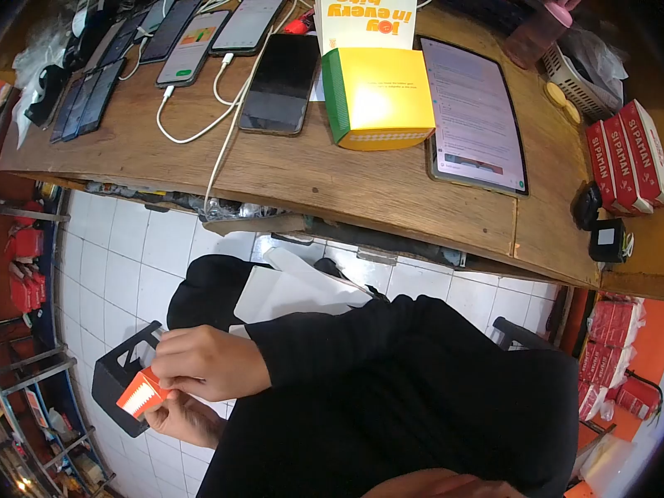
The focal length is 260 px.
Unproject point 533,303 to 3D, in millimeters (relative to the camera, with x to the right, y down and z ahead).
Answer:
(1178, 315, 1110)

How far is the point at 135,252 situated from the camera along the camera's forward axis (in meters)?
1.027

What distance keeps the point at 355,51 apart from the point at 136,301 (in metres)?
1.414

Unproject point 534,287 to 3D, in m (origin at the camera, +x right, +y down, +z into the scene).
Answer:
(1.191, 0.219, 1.127)

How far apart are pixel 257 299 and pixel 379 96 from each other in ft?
1.014

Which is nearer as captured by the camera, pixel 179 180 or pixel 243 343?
pixel 243 343

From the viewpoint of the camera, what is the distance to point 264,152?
0.268 m

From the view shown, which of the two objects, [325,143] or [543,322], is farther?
[543,322]

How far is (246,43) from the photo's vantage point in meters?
0.253

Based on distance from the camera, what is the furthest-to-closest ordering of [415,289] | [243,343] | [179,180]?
[415,289], [179,180], [243,343]

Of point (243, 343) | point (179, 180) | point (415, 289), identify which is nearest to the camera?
point (243, 343)

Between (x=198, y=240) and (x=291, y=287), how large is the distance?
86.5 cm

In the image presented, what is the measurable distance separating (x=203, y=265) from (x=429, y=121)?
1.582 feet

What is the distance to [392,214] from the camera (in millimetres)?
275

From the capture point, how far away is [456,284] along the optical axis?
110.8 centimetres

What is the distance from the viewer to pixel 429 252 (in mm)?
948

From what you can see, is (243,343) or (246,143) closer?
(243,343)

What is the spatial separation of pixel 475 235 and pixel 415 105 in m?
0.170

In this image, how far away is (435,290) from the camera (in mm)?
1082

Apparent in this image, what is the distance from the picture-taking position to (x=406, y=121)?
0.218m

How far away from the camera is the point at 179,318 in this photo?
0.399 m

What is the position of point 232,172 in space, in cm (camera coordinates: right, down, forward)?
(-11.3, -8.8, 26.6)

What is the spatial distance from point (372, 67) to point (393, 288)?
38.33 inches
